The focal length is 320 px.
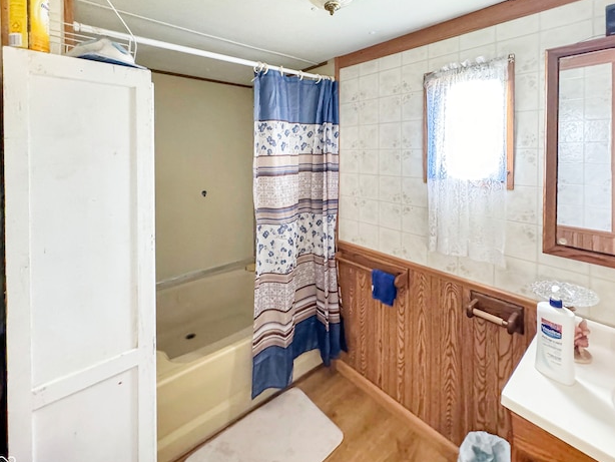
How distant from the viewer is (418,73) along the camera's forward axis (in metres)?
1.73

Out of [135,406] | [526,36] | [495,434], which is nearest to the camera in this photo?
[135,406]

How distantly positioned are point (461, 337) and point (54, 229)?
1.80 m

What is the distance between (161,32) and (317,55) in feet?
3.04

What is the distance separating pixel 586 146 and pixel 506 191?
1.03 feet

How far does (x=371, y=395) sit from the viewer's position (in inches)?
86.3

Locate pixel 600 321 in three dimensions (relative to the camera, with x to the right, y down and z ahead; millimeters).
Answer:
(1124, 346, 1236)

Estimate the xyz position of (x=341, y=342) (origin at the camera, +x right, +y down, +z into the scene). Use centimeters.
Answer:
(25, 83, 240)

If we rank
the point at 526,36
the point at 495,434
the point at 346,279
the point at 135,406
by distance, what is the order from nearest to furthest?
1. the point at 135,406
2. the point at 526,36
3. the point at 495,434
4. the point at 346,279

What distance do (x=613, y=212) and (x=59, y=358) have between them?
1938 millimetres

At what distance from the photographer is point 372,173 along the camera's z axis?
2.05 meters

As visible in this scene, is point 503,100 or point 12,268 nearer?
point 12,268

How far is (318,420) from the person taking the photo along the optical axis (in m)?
2.00

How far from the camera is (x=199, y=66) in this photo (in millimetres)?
2373

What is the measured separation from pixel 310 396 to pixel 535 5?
2.42m

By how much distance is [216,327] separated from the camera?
277 centimetres

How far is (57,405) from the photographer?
3.22ft

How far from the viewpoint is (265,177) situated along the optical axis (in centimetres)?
193

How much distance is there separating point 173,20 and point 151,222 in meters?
1.10

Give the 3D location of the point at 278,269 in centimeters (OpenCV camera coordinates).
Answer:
(-18, 24, 204)

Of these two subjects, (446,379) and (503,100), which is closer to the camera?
(503,100)

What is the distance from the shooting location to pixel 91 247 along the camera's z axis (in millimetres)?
1008
